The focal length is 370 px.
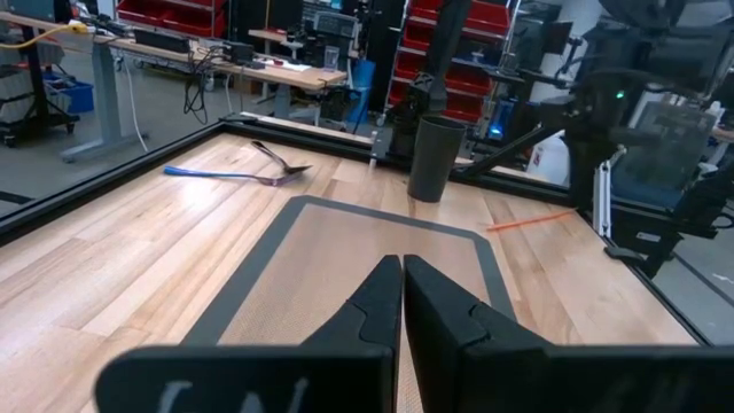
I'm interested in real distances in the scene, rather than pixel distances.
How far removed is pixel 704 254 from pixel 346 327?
408.4cm

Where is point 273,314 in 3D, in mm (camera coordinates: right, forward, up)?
(-87, 334, -94)

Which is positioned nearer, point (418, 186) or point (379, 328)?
point (379, 328)

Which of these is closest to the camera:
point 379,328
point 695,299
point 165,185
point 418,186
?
point 379,328

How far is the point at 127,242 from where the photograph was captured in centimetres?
38.4

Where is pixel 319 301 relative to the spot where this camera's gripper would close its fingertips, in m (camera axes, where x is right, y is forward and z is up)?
(-0.059, 0.251, -0.069)

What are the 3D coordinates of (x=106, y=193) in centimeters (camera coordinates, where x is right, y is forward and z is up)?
(-33.1, 46.0, 2.1)

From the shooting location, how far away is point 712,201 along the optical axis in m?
0.717

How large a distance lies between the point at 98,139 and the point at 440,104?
314.1 centimetres

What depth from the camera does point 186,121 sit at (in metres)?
3.394

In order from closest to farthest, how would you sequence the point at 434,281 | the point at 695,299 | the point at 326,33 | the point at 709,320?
the point at 434,281
the point at 709,320
the point at 695,299
the point at 326,33

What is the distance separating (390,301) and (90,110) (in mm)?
4086

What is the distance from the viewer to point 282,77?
196.7cm

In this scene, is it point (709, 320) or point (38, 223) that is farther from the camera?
point (709, 320)

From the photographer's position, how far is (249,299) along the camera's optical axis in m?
0.345

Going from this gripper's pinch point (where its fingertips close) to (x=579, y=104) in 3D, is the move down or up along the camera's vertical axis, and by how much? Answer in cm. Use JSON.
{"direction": "up", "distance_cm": 16.4}

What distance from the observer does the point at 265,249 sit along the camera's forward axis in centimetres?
42.0

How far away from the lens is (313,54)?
2877 mm

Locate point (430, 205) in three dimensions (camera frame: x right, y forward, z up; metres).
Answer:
(0.101, 0.624, 0.007)

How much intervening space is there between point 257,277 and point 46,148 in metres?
3.126

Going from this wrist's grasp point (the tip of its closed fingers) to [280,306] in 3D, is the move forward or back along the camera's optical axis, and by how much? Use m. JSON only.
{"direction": "forward", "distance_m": 0.235}

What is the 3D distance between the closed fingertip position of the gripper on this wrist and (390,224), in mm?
426

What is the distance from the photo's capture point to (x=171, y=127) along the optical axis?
317.6 centimetres

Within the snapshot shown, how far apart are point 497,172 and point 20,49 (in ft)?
10.484

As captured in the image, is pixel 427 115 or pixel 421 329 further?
pixel 427 115

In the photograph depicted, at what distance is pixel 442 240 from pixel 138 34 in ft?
7.730

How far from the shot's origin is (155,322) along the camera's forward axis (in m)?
0.300
